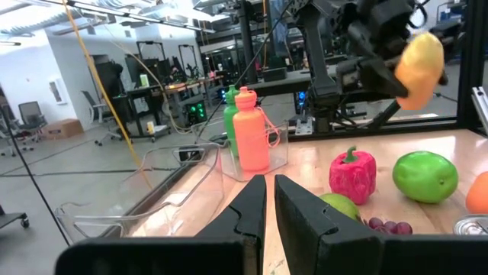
**Question:** Let's figure out how wide the fruit at pixel x=421, y=62 is.
**Answer:** approx. 0.057 meters

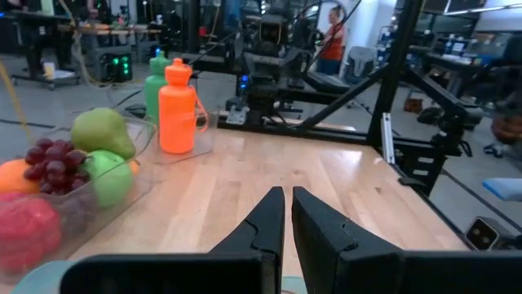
**Question:** Let's figure out how wide the orange bottle at pixel x=177, y=103 is.
**Answer:** approx. 0.071 meters

